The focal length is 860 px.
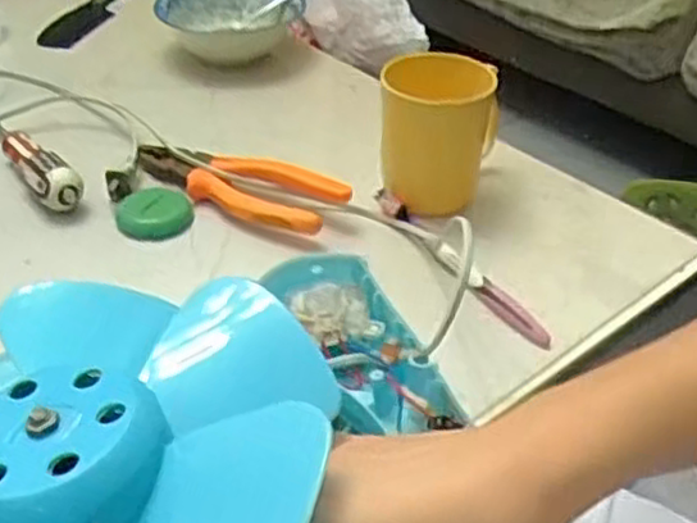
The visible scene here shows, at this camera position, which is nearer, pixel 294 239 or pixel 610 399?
pixel 610 399

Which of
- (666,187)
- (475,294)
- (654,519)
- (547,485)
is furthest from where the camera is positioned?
(666,187)

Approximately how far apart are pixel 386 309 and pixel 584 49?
1.115 meters

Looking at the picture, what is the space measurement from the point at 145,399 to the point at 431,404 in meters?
0.151

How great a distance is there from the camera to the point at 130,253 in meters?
0.649

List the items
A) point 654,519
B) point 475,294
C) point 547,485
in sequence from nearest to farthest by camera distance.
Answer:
point 547,485 → point 654,519 → point 475,294

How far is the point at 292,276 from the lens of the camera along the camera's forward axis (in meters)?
0.534

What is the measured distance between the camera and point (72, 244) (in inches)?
25.36

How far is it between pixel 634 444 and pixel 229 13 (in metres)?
0.758

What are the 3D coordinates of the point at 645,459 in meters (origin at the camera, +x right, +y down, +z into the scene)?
(0.104, 0.070, 0.306)

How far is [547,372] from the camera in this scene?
55.0 cm

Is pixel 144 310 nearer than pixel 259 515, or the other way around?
pixel 259 515

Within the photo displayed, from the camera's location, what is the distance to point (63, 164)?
0.671 meters

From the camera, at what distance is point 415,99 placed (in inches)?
24.35

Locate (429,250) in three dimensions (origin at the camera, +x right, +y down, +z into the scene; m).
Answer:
(0.060, -0.008, 0.640)

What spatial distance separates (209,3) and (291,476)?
731mm

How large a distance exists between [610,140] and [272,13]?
0.848 metres

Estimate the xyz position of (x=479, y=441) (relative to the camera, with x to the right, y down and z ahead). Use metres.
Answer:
(0.049, 0.067, 0.320)

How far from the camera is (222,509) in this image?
0.317 meters

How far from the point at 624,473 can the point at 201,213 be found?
17.23 inches

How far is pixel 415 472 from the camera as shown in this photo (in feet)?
1.034

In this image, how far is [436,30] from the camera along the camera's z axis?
1.712 meters

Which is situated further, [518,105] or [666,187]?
[518,105]
